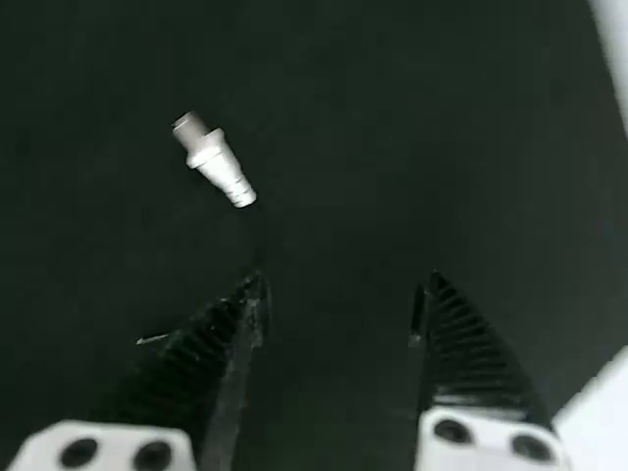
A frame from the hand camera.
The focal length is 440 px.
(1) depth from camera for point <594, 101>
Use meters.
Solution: 0.33
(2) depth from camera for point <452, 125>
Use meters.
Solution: 0.29
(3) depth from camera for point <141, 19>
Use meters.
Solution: 0.20
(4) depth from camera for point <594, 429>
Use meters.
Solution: 0.50
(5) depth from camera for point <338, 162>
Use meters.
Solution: 0.26
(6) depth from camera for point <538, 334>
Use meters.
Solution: 0.40
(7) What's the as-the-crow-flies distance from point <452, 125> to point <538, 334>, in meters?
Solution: 0.22
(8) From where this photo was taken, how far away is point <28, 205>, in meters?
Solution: 0.21
